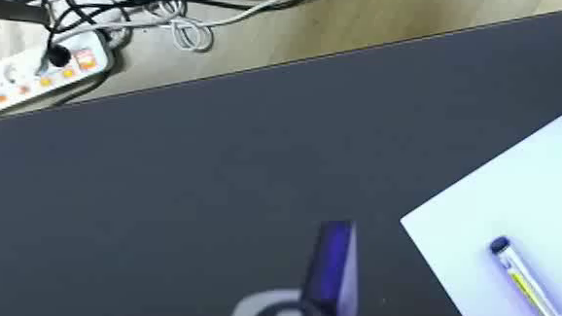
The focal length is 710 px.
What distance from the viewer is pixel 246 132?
0.599 metres

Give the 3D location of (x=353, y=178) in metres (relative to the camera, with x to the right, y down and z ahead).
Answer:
(0.061, 0.017, 0.594)

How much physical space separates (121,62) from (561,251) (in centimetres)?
108.9

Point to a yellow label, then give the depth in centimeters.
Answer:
(527,293), 57.4 centimeters

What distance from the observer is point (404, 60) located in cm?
57.3

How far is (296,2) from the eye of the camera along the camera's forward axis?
1426 mm

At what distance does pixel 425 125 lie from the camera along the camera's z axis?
57.9cm

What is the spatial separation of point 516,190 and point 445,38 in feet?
0.462

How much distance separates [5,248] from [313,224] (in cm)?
25.2

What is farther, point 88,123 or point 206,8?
point 206,8

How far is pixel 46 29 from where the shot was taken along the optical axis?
1432mm

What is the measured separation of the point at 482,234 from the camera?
58.8 centimetres

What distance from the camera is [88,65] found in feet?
4.771

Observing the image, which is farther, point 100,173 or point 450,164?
point 100,173

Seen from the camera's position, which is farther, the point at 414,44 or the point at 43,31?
the point at 43,31

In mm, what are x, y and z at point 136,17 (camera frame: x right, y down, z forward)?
(-270, -270, 1463)

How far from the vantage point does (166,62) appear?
4.845ft

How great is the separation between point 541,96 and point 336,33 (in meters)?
0.891
